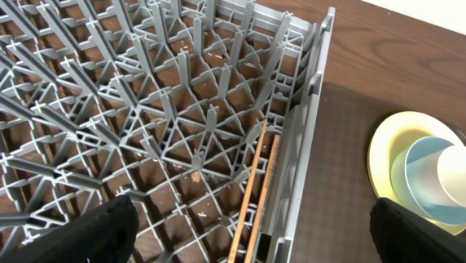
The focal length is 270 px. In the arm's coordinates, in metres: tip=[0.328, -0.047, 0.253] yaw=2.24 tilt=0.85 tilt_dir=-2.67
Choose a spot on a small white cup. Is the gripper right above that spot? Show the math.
Small white cup: at (463, 176)
Where the gripper would land: (207, 217)
Offset right in the image ≈ 0.293 m
Offset up in the image ≈ 0.046 m
Image right, in the arm's axes = (cos(yaw), sin(yaw)) = (cos(2.24), sin(2.24)) = (-0.620, 0.784)
Image up, in the arm's axes = (-sin(yaw), cos(yaw)) = (-0.784, -0.620)
Move = offset right × image right + offset up × image up = 0.293 × (-0.620, 0.784) + 0.046 × (-0.784, -0.620) = (-0.218, 0.201) m
Goal = tip + move = (0.328, -0.047) + (-0.218, 0.201) = (0.110, 0.154) m
Distance to move = √((-0.218)² + 0.201²) = 0.297 m
Lined up (within 0.02 m)? 0.297 ≥ 0.02, so no
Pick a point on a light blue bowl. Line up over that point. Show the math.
Light blue bowl: at (425, 149)
Where the gripper would land: (207, 217)
Offset right in the image ≈ 0.293 m
Offset up in the image ≈ 0.091 m
Image right, in the arm's axes = (cos(yaw), sin(yaw)) = (cos(2.24), sin(2.24)) = (-0.620, 0.784)
Image up, in the arm's axes = (-sin(yaw), cos(yaw)) = (-0.784, -0.620)
Move = offset right × image right + offset up × image up = 0.293 × (-0.620, 0.784) + 0.091 × (-0.784, -0.620) = (-0.253, 0.173) m
Goal = tip + move = (0.328, -0.047) + (-0.253, 0.173) = (0.075, 0.126) m
Distance to move = √((-0.253)² + 0.173²) = 0.306 m
Lined up already (within 0.02 m)? 0.306 ≥ 0.02, so no
